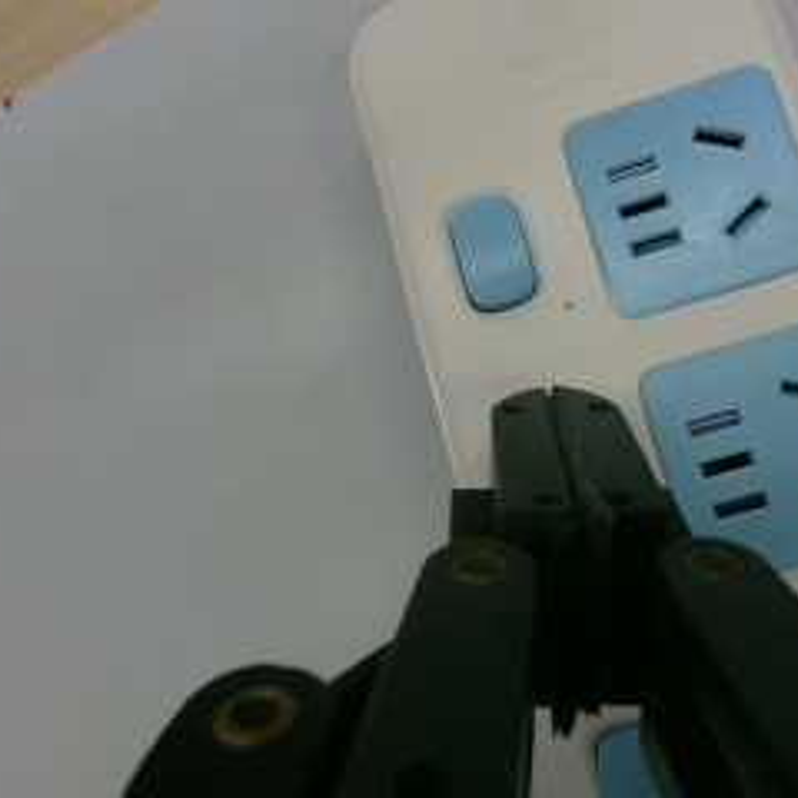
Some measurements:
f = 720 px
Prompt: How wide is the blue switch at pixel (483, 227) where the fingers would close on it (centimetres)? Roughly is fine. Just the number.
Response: 1

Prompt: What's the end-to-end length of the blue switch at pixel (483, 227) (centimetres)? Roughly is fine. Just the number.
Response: 2

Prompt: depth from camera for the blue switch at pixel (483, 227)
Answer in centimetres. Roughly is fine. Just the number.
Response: 12

